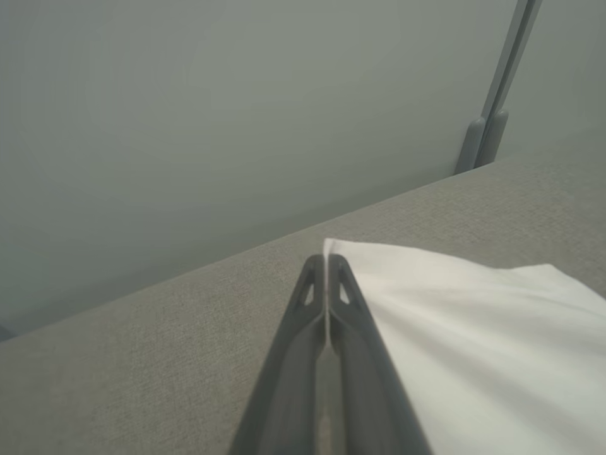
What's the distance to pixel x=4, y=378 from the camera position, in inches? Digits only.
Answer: 6.9
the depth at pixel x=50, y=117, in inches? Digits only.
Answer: 14.2
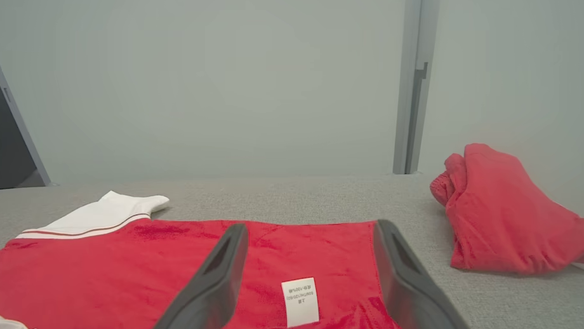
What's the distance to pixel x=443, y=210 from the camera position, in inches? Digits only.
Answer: 14.7
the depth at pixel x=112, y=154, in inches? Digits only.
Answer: 34.0
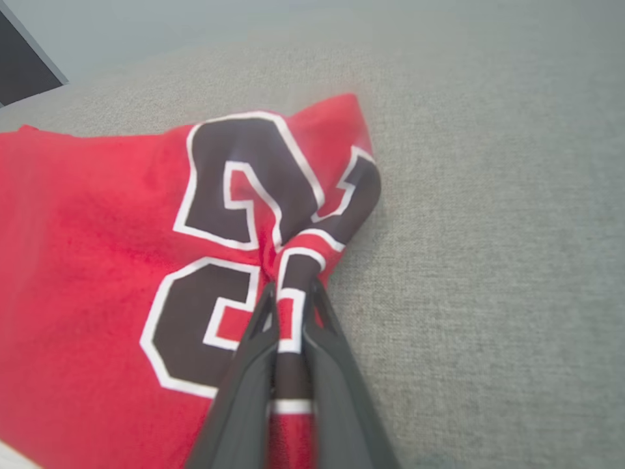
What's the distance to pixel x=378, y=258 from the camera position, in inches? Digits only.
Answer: 4.6
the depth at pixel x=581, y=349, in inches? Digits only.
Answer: 3.5
